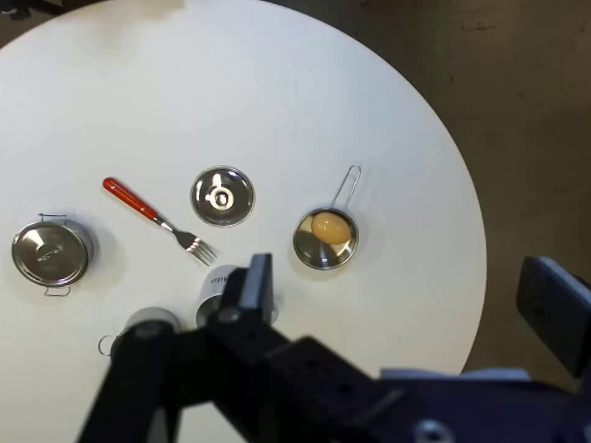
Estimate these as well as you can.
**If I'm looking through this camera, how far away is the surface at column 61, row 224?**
25.0 inches

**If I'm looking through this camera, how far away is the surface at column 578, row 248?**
60.6 inches

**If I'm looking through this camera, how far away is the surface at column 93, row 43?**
23.5 inches

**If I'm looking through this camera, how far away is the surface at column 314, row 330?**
29.3 inches

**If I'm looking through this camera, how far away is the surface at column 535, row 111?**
54.8 inches

